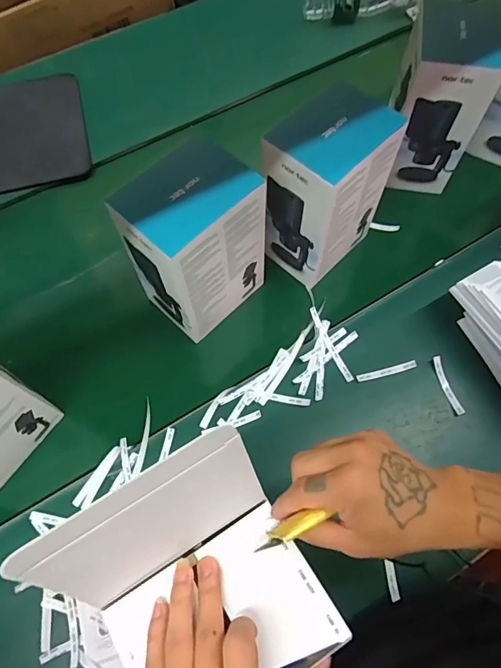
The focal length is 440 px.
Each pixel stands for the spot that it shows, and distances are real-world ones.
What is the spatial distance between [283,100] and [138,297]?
0.62m

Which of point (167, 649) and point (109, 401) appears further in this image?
point (109, 401)

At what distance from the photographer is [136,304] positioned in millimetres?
767

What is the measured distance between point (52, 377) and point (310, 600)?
550 mm

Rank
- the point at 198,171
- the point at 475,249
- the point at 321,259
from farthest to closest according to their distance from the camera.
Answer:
1. the point at 475,249
2. the point at 321,259
3. the point at 198,171

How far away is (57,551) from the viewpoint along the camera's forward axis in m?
0.24

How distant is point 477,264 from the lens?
2.117 ft

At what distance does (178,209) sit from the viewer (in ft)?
1.63

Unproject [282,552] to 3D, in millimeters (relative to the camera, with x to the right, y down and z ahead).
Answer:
(25, 170, 343)

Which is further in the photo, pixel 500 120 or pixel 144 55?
pixel 144 55

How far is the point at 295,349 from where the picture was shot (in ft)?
2.14

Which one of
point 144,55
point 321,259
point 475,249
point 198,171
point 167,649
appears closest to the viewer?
point 167,649

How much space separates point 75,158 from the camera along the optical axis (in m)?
0.81

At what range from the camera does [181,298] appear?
1.838ft

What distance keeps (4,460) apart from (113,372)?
0.23 meters

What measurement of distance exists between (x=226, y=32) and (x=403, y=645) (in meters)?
1.20

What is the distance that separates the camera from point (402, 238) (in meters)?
0.92

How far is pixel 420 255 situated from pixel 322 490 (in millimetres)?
764

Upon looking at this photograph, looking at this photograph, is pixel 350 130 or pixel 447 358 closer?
pixel 350 130

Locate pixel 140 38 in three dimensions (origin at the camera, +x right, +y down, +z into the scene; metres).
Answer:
(-0.250, -0.672, 0.997)

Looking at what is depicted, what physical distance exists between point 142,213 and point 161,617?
380 millimetres

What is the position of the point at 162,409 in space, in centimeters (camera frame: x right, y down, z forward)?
(-16.0, 13.7, 79.4)

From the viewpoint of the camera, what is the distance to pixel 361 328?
65.9cm
